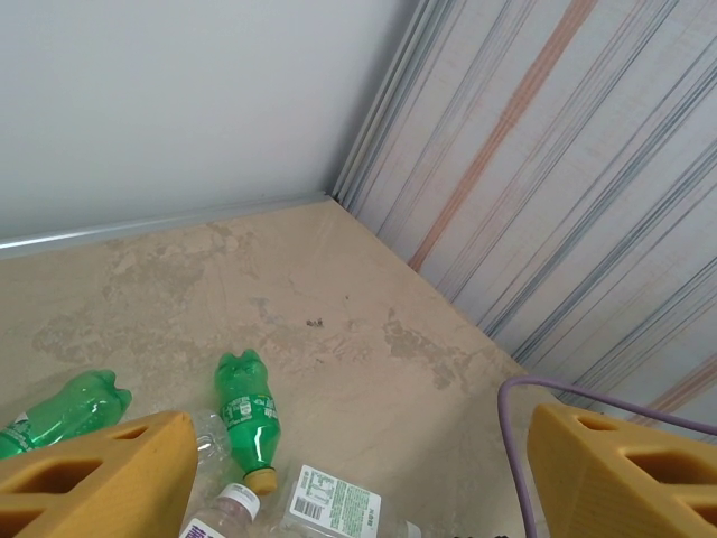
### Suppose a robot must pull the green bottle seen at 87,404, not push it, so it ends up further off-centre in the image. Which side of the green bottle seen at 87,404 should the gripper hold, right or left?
left

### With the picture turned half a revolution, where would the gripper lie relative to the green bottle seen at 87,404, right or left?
left

